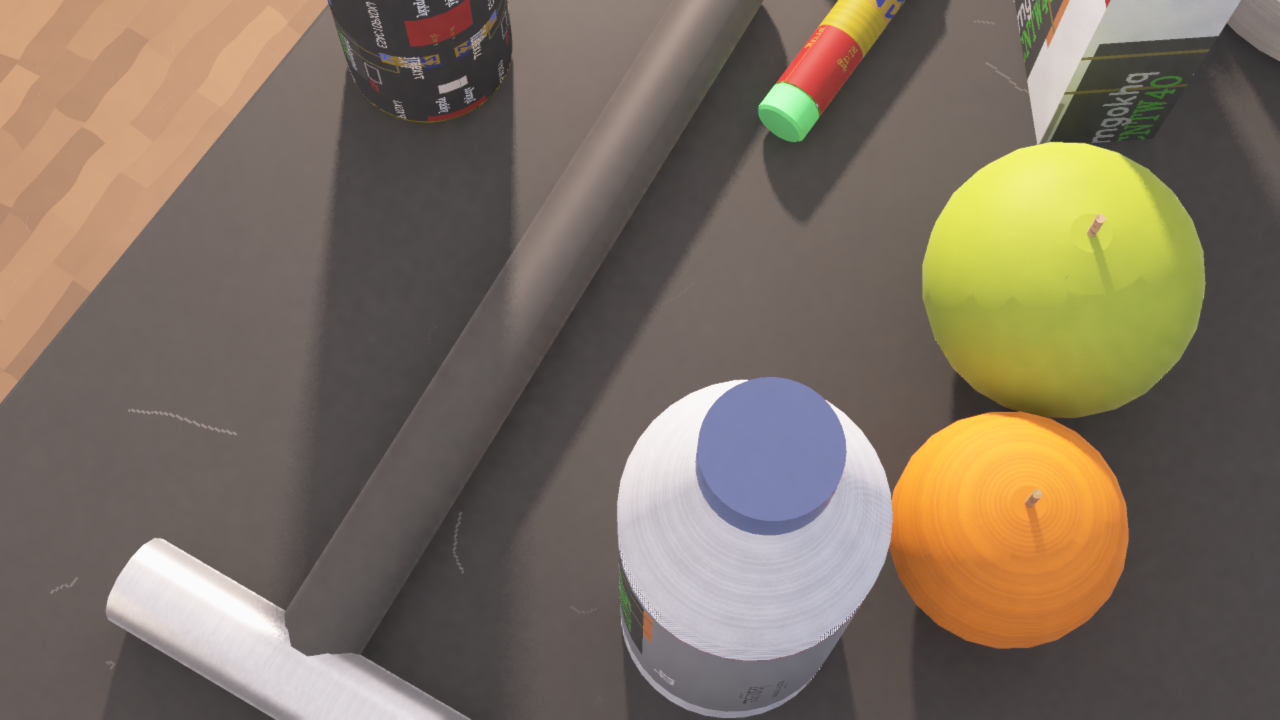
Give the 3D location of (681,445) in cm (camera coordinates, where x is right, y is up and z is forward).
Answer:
(0.9, -1.9, 40.2)

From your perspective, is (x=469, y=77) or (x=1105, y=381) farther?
(x=469, y=77)

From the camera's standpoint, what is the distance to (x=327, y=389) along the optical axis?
55.8cm

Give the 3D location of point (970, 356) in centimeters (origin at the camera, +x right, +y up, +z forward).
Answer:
(9.3, 0.1, 51.6)

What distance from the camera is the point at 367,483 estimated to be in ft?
1.737

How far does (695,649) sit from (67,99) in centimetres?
117.6

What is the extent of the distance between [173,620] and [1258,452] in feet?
1.054

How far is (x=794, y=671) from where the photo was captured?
46.1 cm

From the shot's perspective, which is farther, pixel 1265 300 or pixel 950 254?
pixel 1265 300

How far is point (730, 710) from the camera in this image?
51.1 centimetres

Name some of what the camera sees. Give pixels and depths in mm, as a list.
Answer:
- bottle [746,543]: 386 mm

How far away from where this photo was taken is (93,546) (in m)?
0.543

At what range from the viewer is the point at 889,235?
0.575 meters

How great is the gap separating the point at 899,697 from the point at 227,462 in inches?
8.27

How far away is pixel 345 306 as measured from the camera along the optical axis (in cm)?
56.7

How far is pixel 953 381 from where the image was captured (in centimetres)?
56.0

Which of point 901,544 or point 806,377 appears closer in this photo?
point 901,544

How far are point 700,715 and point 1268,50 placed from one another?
0.914 feet
